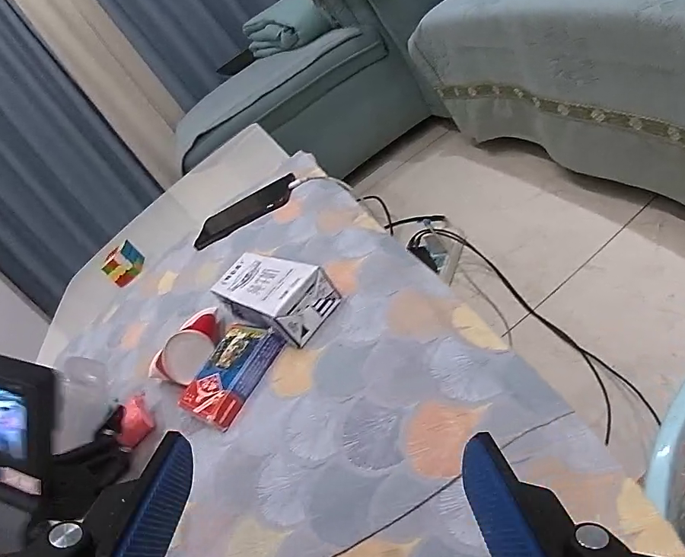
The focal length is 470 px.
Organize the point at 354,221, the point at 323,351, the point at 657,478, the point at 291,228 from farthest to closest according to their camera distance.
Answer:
the point at 291,228, the point at 354,221, the point at 323,351, the point at 657,478

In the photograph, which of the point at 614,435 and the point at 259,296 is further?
the point at 614,435

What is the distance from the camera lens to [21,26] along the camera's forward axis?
1.659 metres

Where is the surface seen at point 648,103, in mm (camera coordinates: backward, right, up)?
(-599, 487, 294)

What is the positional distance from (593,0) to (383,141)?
3.073 ft

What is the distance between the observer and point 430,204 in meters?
1.201

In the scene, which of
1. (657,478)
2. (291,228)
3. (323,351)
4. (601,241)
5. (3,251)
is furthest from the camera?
(3,251)

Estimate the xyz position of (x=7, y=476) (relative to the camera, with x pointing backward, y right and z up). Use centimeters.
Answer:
(-22.1, -21.3, -12.0)

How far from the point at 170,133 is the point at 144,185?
0.297 m

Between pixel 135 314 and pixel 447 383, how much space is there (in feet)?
1.656

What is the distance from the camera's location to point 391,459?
0.811ft

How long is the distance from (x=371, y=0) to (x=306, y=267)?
1.065 m

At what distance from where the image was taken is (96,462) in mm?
284

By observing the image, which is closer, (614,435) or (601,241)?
(614,435)

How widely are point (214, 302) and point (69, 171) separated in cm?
205.8

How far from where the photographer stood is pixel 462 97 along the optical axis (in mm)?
1159

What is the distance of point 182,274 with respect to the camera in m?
0.632

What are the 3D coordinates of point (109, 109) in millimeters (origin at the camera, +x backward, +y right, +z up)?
(-2019, -1140, 866)

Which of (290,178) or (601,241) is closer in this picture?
(290,178)

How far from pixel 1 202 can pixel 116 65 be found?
92.0 cm

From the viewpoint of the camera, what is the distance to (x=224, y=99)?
154.4 cm

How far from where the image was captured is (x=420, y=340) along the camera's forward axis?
0.302m

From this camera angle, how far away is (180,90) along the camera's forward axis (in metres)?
2.129
